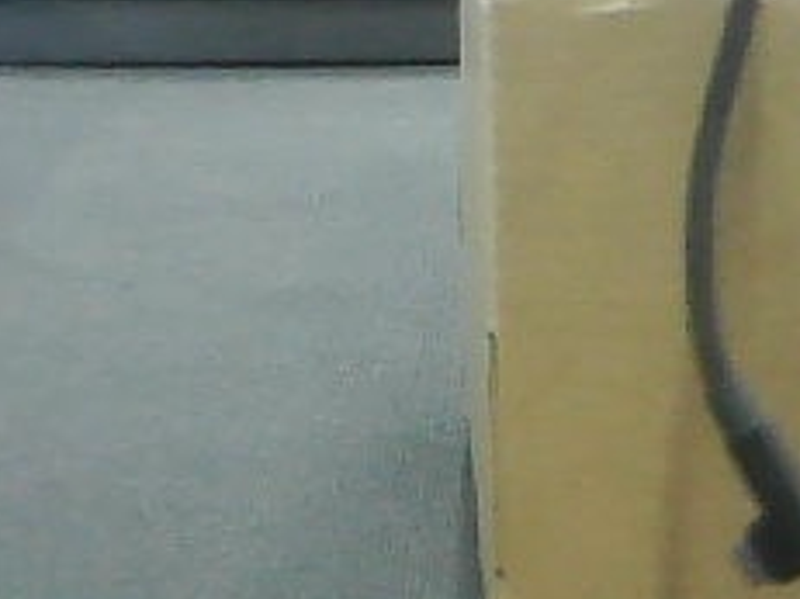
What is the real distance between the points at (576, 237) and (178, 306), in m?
0.408
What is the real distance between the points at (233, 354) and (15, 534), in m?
0.159
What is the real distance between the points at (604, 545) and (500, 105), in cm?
7.4
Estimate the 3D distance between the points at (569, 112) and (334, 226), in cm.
50.0
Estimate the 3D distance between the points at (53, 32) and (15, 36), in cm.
3.0
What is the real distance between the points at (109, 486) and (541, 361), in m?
0.247
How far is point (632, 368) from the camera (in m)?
0.272
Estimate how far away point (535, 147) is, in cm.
25.9
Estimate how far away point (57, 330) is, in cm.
62.6
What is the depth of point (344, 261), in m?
0.705
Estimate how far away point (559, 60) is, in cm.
25.4
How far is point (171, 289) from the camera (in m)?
0.668
